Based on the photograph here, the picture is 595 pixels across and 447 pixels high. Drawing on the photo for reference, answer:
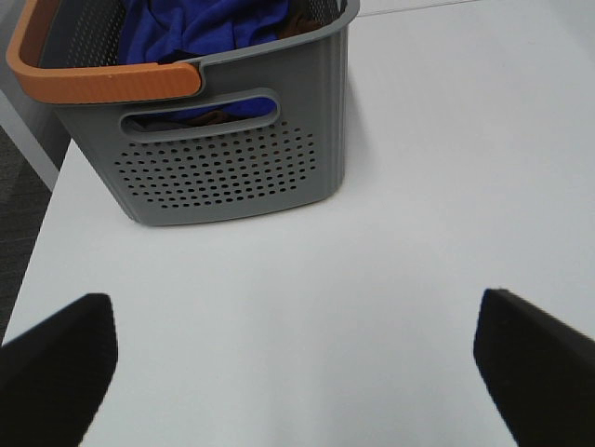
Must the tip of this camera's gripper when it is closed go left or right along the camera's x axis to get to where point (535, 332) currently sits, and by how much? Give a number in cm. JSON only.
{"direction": "right", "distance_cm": 5.0}

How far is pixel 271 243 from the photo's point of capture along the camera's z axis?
1.450ft

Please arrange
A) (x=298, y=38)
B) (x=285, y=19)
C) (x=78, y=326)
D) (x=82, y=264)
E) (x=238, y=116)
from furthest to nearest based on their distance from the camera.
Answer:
(x=285, y=19) > (x=82, y=264) > (x=238, y=116) > (x=298, y=38) > (x=78, y=326)

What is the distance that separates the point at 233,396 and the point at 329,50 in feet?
0.879

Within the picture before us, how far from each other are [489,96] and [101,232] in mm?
462

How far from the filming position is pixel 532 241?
417 mm

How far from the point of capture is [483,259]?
1.347 feet

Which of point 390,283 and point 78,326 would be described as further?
point 390,283

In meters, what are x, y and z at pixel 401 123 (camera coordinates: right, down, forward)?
(0.122, -0.093, 0.533)

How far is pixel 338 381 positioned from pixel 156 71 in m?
0.261

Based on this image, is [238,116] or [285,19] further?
[285,19]

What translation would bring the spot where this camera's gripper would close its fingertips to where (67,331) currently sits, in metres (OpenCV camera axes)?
(-0.047, -0.005, -0.025)

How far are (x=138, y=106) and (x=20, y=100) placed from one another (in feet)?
0.965

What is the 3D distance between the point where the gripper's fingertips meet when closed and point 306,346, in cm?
26.7

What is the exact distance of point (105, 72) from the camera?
30.8 cm

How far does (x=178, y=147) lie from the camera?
1.219ft

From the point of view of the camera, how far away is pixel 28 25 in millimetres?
362

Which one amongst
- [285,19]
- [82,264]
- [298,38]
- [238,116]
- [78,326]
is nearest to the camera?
[78,326]

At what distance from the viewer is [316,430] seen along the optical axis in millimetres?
334

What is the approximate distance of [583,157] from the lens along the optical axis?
0.475 metres

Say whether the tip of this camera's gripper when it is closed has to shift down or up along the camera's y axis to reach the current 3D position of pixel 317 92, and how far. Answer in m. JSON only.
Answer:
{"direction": "up", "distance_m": 0.117}

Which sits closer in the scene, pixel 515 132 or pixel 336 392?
pixel 336 392

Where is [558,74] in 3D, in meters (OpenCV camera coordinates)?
(0.319, -0.156, 0.563)

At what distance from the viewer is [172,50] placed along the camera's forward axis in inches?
20.21

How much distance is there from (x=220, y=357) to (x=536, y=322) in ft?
1.035

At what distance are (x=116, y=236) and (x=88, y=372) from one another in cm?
38.5

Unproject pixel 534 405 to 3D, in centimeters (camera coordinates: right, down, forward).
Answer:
(5.0, 4.3, 9.7)
